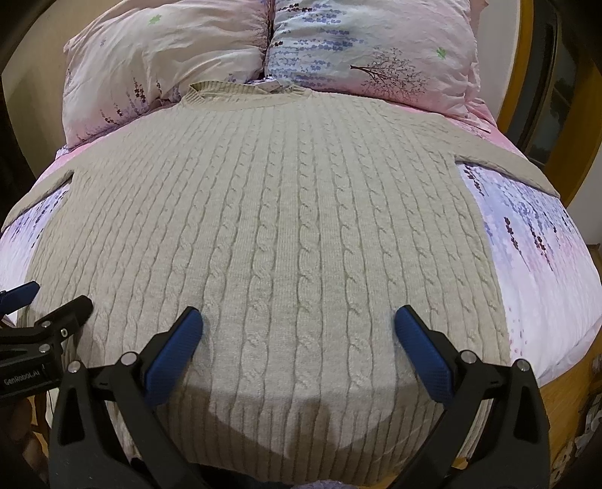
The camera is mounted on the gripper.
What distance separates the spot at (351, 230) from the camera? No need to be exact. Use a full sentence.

Relative to the camera, the spot at (351, 230) sits at a depth of 0.14 meters.

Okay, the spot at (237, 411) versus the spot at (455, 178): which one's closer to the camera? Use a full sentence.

The nearer to the camera, of the spot at (237, 411) and the spot at (455, 178), is the spot at (237, 411).

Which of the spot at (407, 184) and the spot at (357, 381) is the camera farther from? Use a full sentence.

Checking the spot at (407, 184) against the spot at (357, 381), the farther from the camera turns out to be the spot at (407, 184).

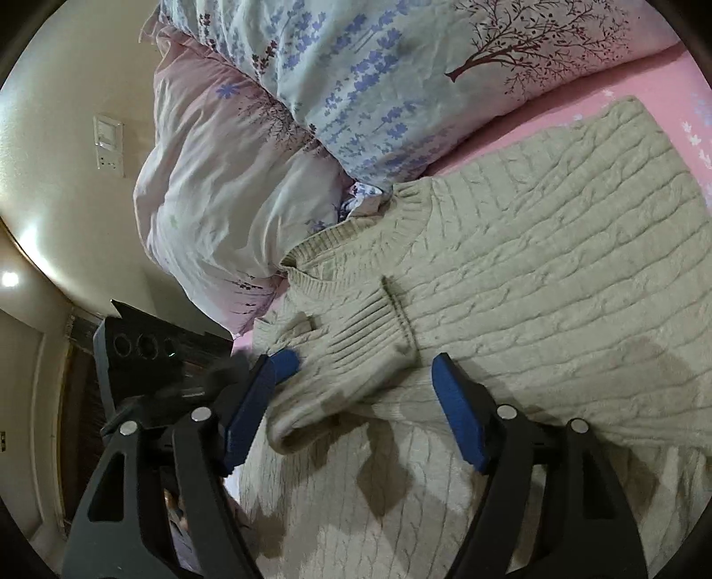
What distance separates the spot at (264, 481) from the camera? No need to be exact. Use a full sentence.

Relative to the camera, the spot at (264, 481) sits at a depth of 0.25 meters.

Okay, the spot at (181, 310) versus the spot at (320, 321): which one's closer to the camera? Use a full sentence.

The nearer to the camera, of the spot at (181, 310) and the spot at (320, 321), is the spot at (320, 321).

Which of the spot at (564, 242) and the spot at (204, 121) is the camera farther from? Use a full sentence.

Checking the spot at (564, 242) against the spot at (204, 121), the farther from the camera turns out to be the spot at (204, 121).

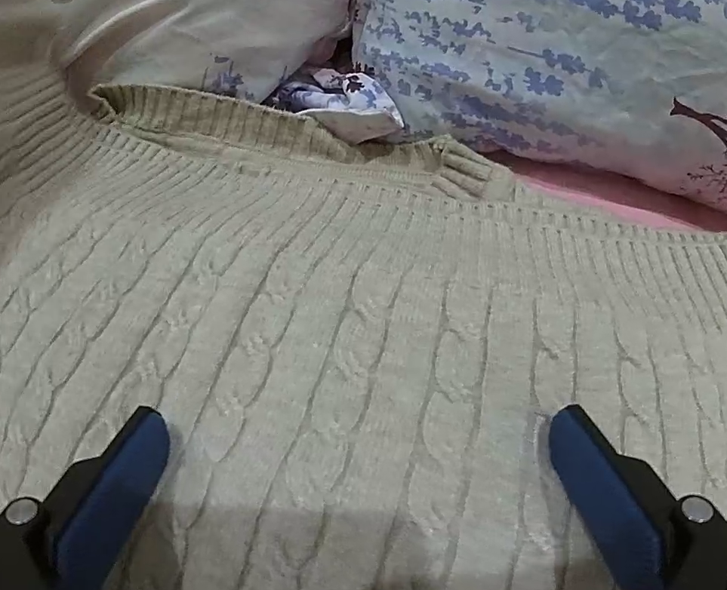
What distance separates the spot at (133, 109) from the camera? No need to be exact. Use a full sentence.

Relative to the camera, the spot at (133, 109) sits at a depth of 0.20 meters.

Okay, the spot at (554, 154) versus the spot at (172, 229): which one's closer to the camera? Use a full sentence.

The nearer to the camera, of the spot at (554, 154) and the spot at (172, 229), is the spot at (172, 229).

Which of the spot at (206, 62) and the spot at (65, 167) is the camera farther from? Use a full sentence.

Checking the spot at (206, 62) against the spot at (65, 167), the farther from the camera turns out to be the spot at (206, 62).

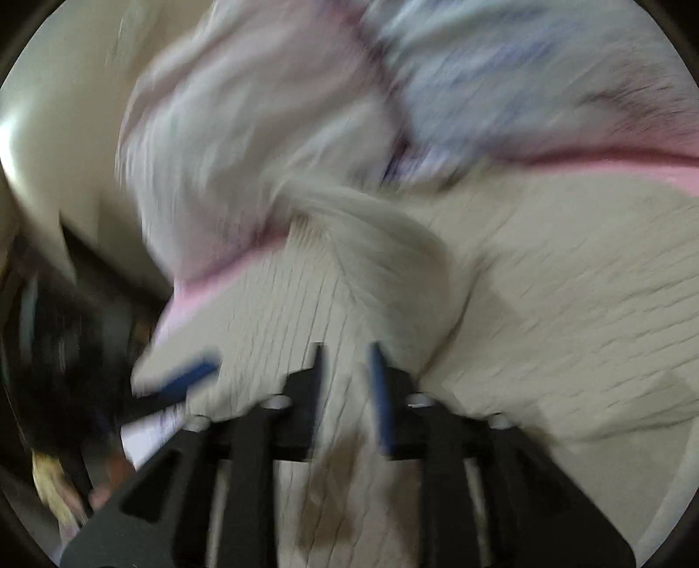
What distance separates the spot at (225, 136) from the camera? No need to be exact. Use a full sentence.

Relative to the camera, the spot at (225, 136) sits at a depth of 0.21 meters.

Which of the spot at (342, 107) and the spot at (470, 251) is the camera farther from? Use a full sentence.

Checking the spot at (342, 107) against the spot at (470, 251), the farther from the camera turns out to be the spot at (342, 107).

